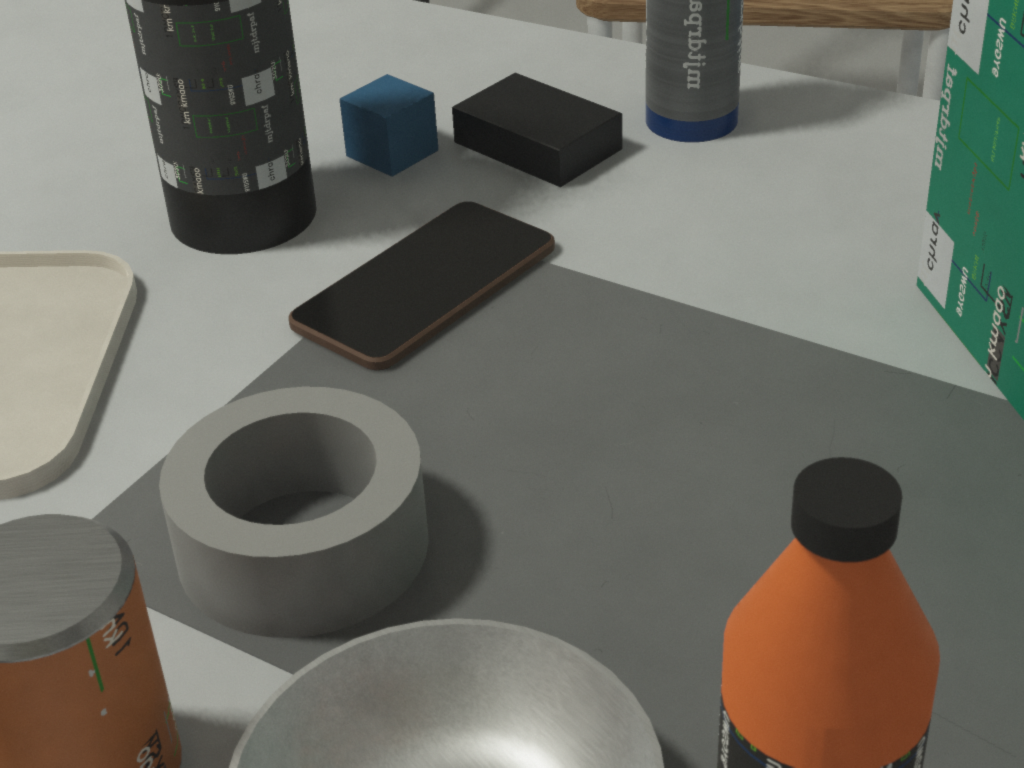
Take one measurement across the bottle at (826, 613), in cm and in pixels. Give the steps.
True span ≈ 5.7 cm
Edges: (733, 609), (926, 619)
Span in pixels = √((926 - 733)² + (619 - 609)²) = 193 px
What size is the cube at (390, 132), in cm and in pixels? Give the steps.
True span ≈ 6.5 cm
Edges: (384, 75), (395, 174)
Span in pixels = √((395 - 384)² + (174 - 75)²) = 100 px
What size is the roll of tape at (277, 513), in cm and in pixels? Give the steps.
True span ≈ 11.0 cm
Edges: (167, 525), (424, 499)
Span in pixels = √((424 - 167)² + (525 - 499)²) = 258 px
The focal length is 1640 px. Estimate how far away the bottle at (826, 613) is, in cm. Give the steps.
Distance from the camera = focal length × true span / span in pixels = 1640 × 5.7 / 193 = 48.4 cm
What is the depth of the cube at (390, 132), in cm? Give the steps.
Distance from the camera = focal length × true span / span in pixels = 1640 × 6.5 / 100 = 106.6 cm
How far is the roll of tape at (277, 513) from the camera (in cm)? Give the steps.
Distance from the camera = focal length × true span / span in pixels = 1640 × 11.0 / 258 = 69.9 cm
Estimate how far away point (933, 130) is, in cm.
103.0
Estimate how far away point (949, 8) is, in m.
1.772
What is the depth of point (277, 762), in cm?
61.9
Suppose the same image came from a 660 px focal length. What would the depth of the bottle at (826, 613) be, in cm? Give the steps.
Distance from the camera = focal length × true span / span in pixels = 660 × 5.7 / 193 = 19.5 cm
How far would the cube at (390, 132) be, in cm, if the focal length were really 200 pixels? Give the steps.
Distance from the camera = focal length × true span / span in pixels = 200 × 6.5 / 100 = 13.0 cm
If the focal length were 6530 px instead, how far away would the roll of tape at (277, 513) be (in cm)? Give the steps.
Distance from the camera = focal length × true span / span in pixels = 6530 × 11.0 / 258 = 278.4 cm
